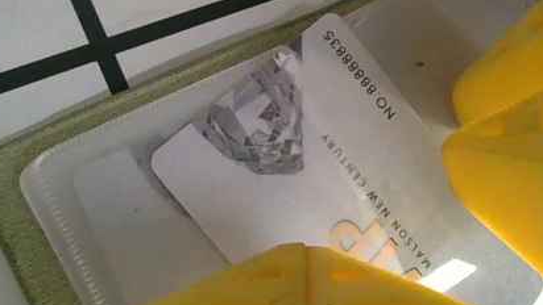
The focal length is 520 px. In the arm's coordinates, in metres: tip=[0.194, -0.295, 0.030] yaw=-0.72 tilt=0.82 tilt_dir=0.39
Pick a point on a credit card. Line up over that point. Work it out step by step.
Credit card: at (295, 147)
Where the gripper would land: (255, 264)
Offset right in the picture: about 0.005 m
Offset up in the picture: about 0.024 m
Picture right, in the arm's axes = (cos(yaw), sin(yaw)) = (cos(-0.72), sin(-0.72)) = (0.752, -0.659)
Picture up, in the arm's axes = (-sin(yaw), cos(yaw)) = (0.659, 0.752)
Move = offset right * picture right + offset up * picture up = 0.005 * (0.752, -0.659) + 0.024 * (0.659, 0.752) = (0.020, 0.015) m
Target = tip + move = (0.194, -0.295) + (0.020, 0.015) = (0.214, -0.280) m
Distance to move = sqrt(0.020^2 + 0.015^2) = 0.025 m
Lined up already (within 0.02 m)? 0.025 >= 0.02, so no
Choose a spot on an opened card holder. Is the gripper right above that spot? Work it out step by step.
Opened card holder: at (1, 189)
Where the gripper would land: (255, 264)
Offset right in the picture: about -0.051 m
Offset up in the picture: about 0.015 m
Picture right, in the arm's axes = (cos(yaw), sin(yaw)) = (cos(-0.72), sin(-0.72)) = (0.752, -0.659)
Picture up, in the arm's axes = (-sin(yaw), cos(yaw)) = (0.659, 0.752)
Move = offset right * picture right + offset up * picture up = -0.051 * (0.752, -0.659) + 0.015 * (0.659, 0.752) = (-0.028, 0.045) m
Target = tip + move = (0.194, -0.295) + (-0.028, 0.045) = (0.166, -0.250) m
Distance to move = sqrt((-0.028)^2 + 0.045^2) = 0.053 m
Lined up (within 0.02 m)? 0.053 >= 0.02, so no
